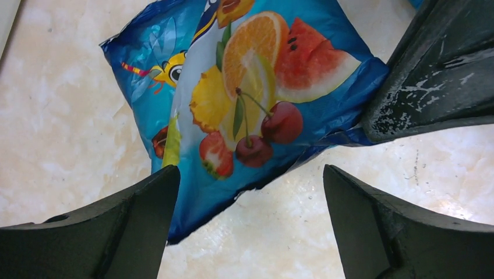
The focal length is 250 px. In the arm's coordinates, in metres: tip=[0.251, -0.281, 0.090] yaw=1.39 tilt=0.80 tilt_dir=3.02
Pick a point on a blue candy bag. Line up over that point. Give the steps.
Blue candy bag: pixel (283, 75)
Going straight down, the gripper lands at: (251, 172)
Error right in the image ≈ 0.016 m
Error up in the image ≈ 0.050 m
Image right, in the arm's axes = (cos(yaw), sin(yaw)) = (cos(1.39), sin(1.39)) = (0.180, 0.984)
Image up, in the arm's axes = (-sin(yaw), cos(yaw)) = (-0.984, 0.180)
Move = error right × image right + error up × image up = 0.016 × (0.180, 0.984) + 0.050 × (-0.984, 0.180) = (-0.046, 0.025) m
Goal = tip + move = (0.251, -0.281) + (-0.046, 0.025) = (0.205, -0.256) m
Distance to move = √((-0.046)² + 0.025²) = 0.052 m
Already lined up (within 0.02 m)? 0.052 ≥ 0.02, so no
